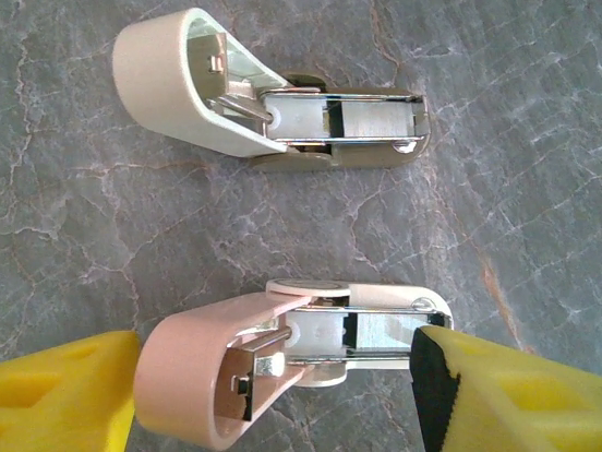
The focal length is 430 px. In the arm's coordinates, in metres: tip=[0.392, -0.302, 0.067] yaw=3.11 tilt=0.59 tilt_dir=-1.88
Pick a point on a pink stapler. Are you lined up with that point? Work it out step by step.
Pink stapler: at (291, 347)
Going straight down, the gripper lands at: (272, 346)
Offset right in the image ≈ 0.010 m
Offset up in the image ≈ -0.007 m
Image right, in the arm's axes = (cos(yaw), sin(yaw)) = (cos(3.11), sin(3.11)) = (-1.000, 0.032)
Image up, in the arm's axes = (-sin(yaw), cos(yaw)) = (-0.032, -1.000)
Move = offset right × image right + offset up × image up = 0.010 × (-1.000, 0.032) + (-0.007) × (-0.032, -1.000) = (-0.010, 0.007) m
Goal = tip + move = (0.392, -0.302) + (-0.010, 0.007) = (0.382, -0.295) m
Distance to move = √((-0.010)² + 0.007²) = 0.012 m
Lined up (within 0.02 m)? 0.012 < 0.02, so yes
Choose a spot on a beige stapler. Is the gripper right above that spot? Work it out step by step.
Beige stapler: at (265, 104)
Going straight down, the gripper lands at: (272, 346)
Offset right in the image ≈ 0.003 m
Offset up in the image ≈ 0.063 m
Image right, in the arm's axes = (cos(yaw), sin(yaw)) = (cos(3.11), sin(3.11)) = (-1.000, 0.032)
Image up, in the arm's axes = (-sin(yaw), cos(yaw)) = (-0.032, -1.000)
Move = offset right × image right + offset up × image up = 0.003 × (-1.000, 0.032) + 0.063 × (-0.032, -1.000) = (-0.005, -0.063) m
Goal = tip + move = (0.392, -0.302) + (-0.005, -0.063) = (0.387, -0.365) m
Distance to move = √((-0.005)² + (-0.063)²) = 0.063 m
Lined up (within 0.02 m)? 0.063 ≥ 0.02, so no
